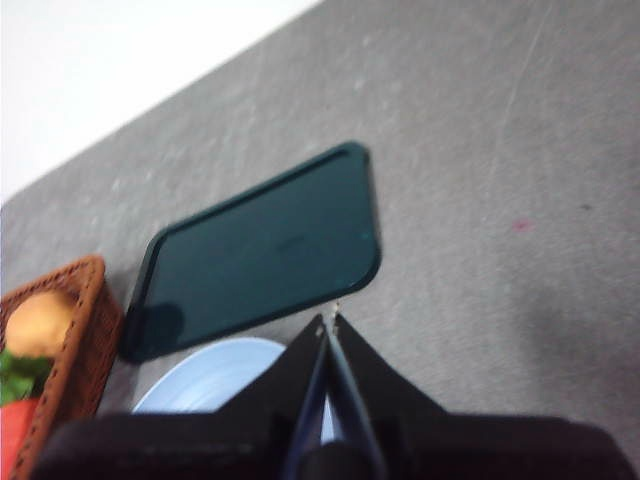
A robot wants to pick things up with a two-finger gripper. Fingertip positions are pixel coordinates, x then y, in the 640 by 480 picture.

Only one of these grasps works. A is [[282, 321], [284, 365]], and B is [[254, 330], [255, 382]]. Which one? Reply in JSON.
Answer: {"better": "B", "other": "off_balance"}

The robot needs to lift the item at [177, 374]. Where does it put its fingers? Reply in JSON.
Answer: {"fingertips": [[233, 334], [233, 384]]}

